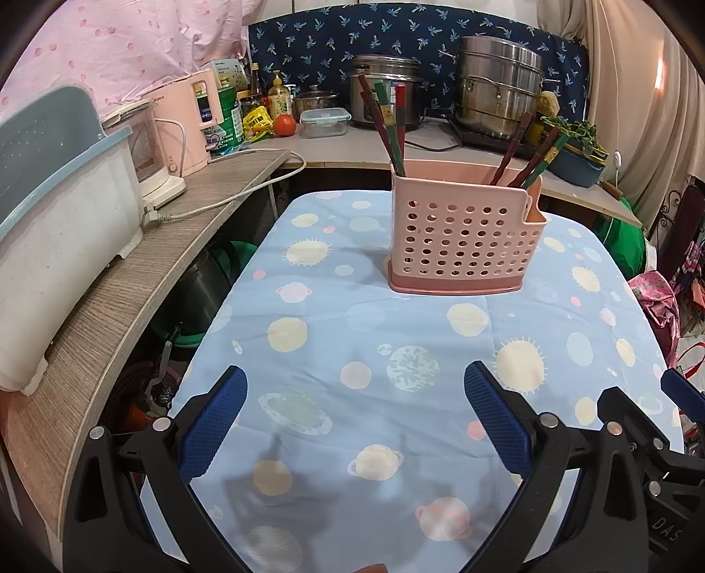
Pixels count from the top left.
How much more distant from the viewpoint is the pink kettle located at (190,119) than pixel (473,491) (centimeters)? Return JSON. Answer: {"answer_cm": 28.7}
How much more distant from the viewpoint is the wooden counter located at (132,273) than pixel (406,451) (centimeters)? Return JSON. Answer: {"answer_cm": 7.6}
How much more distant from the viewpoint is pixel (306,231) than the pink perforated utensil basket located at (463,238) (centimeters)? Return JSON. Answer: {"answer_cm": 16.7}
